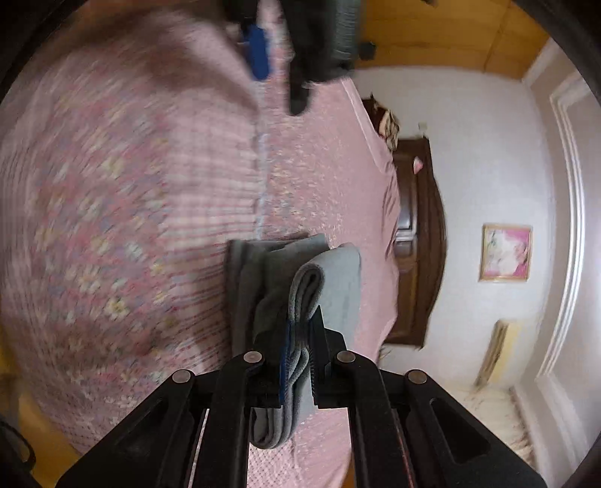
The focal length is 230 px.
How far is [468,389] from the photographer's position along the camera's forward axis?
2.257 metres

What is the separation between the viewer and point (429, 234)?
6.859ft

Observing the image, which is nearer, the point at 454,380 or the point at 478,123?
the point at 478,123

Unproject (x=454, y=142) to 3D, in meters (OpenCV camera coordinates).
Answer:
(1.613, -1.162, 1.818)

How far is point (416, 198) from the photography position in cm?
205.4

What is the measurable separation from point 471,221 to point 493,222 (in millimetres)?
294

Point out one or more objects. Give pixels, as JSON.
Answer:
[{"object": "bedspread", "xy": [124, 210]}]

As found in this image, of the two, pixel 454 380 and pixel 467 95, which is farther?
pixel 454 380

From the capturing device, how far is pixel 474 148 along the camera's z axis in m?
1.737

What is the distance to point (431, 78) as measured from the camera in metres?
1.704

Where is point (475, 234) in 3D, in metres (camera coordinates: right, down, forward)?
(1.869, -0.195, 1.940)

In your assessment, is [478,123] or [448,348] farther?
[448,348]

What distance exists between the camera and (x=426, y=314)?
2.272m

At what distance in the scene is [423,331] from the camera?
2.327m

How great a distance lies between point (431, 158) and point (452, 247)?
37.65 inches

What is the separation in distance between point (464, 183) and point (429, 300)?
1.323m

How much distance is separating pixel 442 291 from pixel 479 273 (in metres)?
0.503

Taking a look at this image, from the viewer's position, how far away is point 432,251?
2117mm
